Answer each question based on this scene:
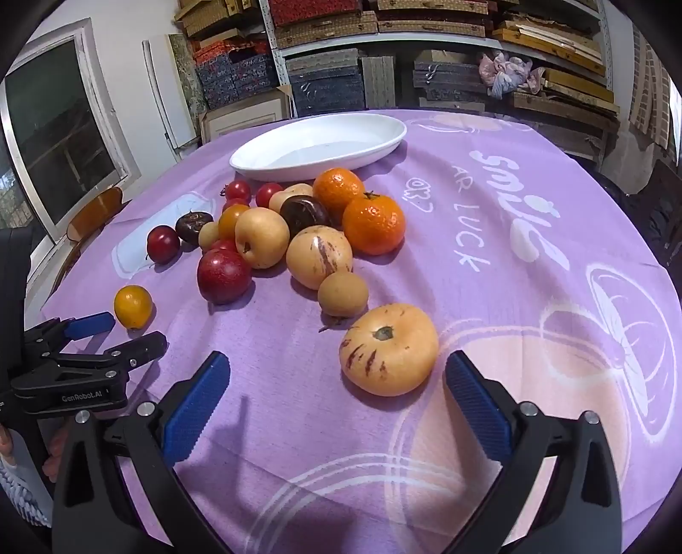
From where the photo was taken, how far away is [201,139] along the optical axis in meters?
1.398

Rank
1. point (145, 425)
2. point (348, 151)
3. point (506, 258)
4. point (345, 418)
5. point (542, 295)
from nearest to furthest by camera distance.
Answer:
point (145, 425) → point (345, 418) → point (542, 295) → point (506, 258) → point (348, 151)

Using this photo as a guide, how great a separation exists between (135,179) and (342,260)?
1553mm

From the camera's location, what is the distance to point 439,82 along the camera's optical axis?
950 millimetres

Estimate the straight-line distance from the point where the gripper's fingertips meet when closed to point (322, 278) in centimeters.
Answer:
5.1

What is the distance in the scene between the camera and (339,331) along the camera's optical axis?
6.04 inches

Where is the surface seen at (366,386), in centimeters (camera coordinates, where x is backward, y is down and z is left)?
(-10.7, 4.6, -1.3)

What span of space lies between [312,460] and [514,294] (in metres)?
0.156

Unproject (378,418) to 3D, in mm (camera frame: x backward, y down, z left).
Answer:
(-114, 67, -20)

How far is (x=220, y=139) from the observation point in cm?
66.3

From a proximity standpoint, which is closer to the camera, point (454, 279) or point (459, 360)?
point (459, 360)

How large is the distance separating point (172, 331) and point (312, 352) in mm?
116

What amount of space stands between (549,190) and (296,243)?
30.2 cm

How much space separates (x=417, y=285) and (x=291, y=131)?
391 millimetres

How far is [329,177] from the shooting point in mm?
201

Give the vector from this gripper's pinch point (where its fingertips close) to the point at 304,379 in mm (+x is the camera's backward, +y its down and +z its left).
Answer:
(-6, 17, 19)

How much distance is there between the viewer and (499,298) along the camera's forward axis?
0.146 meters

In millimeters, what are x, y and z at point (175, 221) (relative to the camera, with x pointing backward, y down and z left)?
(-301, -80, 220)

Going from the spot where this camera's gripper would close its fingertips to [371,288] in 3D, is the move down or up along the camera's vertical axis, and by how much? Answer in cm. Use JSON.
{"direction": "up", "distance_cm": 3.1}

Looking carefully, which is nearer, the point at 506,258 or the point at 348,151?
the point at 506,258

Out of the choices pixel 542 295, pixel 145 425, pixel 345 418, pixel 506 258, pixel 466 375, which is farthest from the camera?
pixel 506 258

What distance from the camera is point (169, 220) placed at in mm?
297

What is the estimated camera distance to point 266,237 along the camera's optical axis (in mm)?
178

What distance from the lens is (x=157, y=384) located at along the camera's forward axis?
0.141 m

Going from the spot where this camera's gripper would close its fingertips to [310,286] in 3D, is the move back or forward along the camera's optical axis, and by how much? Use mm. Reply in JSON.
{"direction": "forward", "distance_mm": 40}

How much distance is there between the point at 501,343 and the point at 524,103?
1.346m

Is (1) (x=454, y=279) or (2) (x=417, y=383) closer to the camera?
(2) (x=417, y=383)
